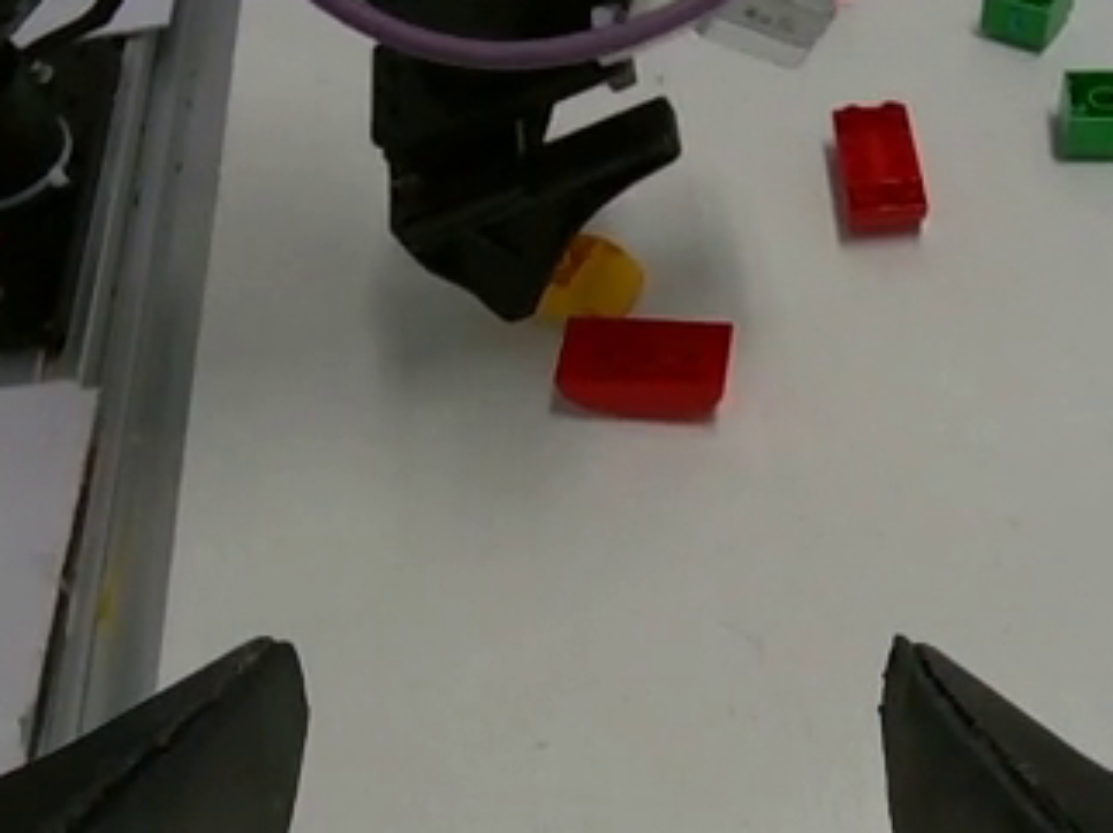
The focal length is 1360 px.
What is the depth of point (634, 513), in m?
0.49
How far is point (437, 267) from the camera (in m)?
0.48
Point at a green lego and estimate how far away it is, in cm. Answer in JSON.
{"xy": [1104, 101], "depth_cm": 56.0}
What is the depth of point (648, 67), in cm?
63.5
